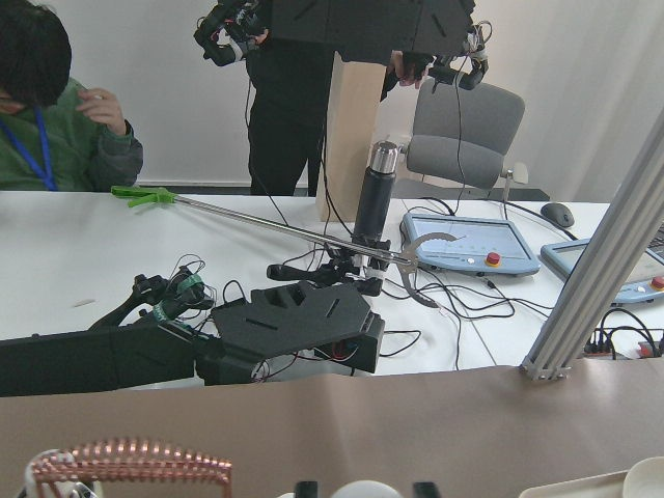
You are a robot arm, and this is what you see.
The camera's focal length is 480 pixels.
[request] Is the gap between the camera and point (441, 301) smaller than 200 cm? Write 1 for yes and 0 for no.
[reply] 1
[request] Of the two, point (454, 364) and point (502, 136), which is closest to the camera?
[reply] point (454, 364)
[request] What's the 3D distance point (454, 364) to point (370, 432)? I need it in centimeters. Just the number.
[reply] 31.4
